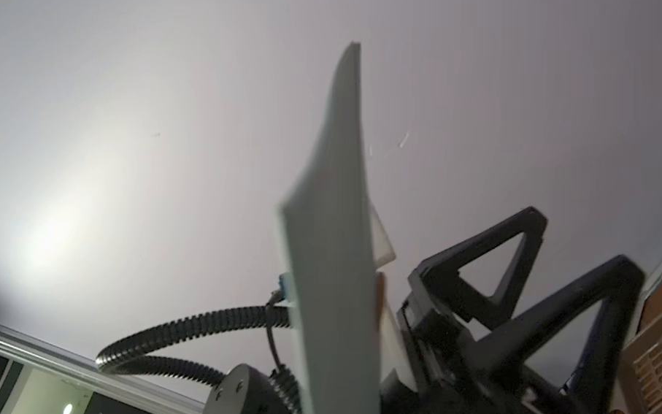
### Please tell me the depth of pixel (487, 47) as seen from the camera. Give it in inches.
23

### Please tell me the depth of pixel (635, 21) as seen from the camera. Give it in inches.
22

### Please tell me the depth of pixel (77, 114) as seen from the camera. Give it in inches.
25

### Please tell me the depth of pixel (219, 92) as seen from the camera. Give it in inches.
24

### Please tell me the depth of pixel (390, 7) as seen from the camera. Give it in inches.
22

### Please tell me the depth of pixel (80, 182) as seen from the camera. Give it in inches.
26

